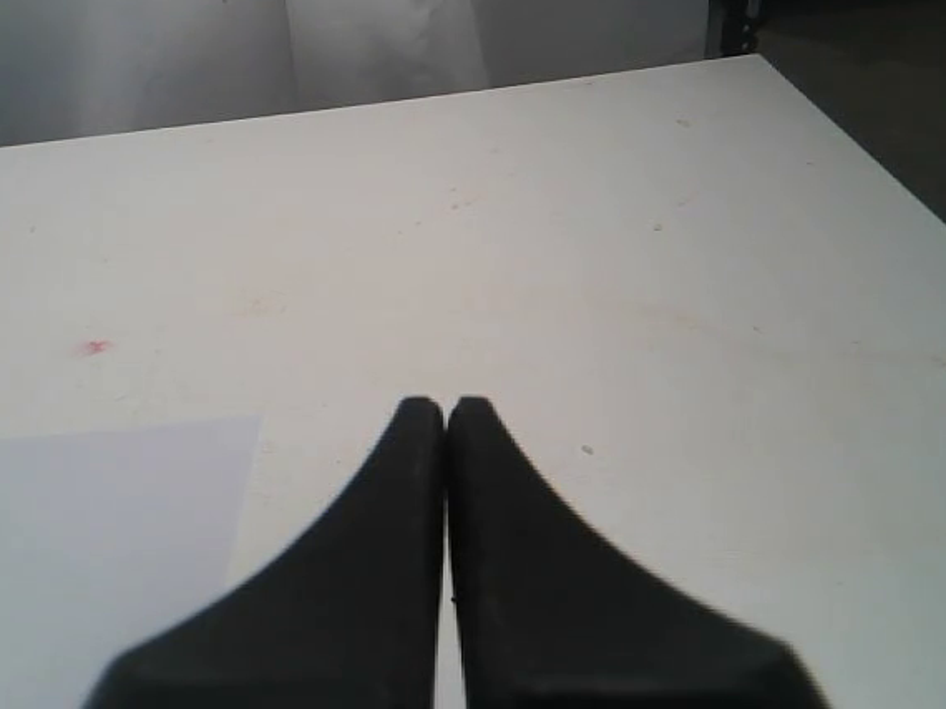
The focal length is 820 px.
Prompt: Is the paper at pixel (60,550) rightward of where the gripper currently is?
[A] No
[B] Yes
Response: A

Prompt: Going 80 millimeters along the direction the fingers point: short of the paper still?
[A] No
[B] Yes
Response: B

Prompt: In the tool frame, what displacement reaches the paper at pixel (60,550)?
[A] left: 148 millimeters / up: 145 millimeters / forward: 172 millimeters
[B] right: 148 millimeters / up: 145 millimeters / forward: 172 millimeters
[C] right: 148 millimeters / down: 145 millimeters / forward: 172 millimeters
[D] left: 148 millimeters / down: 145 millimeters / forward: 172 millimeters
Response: D

